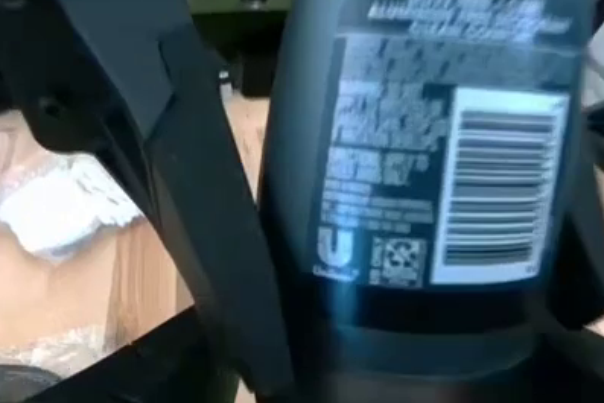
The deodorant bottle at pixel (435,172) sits 5.4 centimetres from the gripper's fingertips.
